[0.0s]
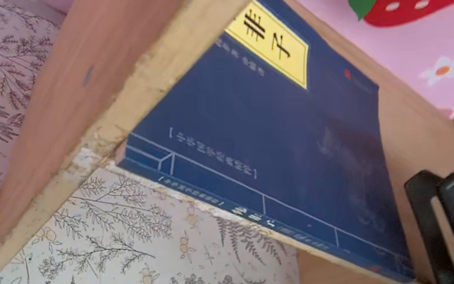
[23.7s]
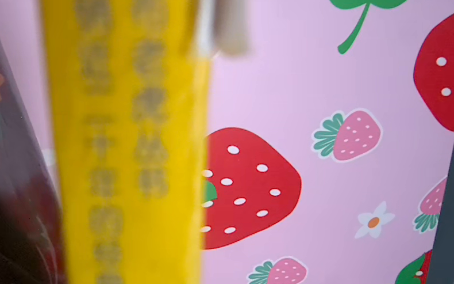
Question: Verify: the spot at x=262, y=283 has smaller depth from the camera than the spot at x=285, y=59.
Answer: no

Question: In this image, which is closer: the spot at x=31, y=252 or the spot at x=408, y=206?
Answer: the spot at x=31, y=252

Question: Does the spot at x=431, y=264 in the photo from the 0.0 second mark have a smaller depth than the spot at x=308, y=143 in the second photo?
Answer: yes

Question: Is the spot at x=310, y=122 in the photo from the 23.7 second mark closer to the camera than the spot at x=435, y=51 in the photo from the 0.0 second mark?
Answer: yes

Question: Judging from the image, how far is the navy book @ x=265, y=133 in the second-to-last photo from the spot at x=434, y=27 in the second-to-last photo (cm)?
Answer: about 50.5 centimetres

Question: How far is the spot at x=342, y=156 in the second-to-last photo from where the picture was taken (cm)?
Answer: about 24.2 centimetres

